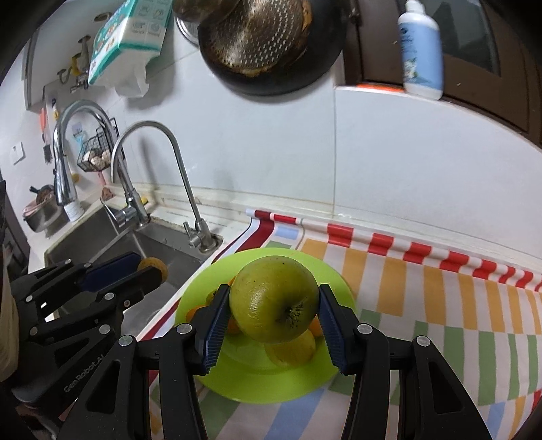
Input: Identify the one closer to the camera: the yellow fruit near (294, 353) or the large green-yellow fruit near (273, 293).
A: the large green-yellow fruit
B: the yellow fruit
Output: A: the large green-yellow fruit
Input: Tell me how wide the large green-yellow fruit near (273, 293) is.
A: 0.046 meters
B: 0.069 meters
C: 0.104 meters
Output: A: 0.046 meters
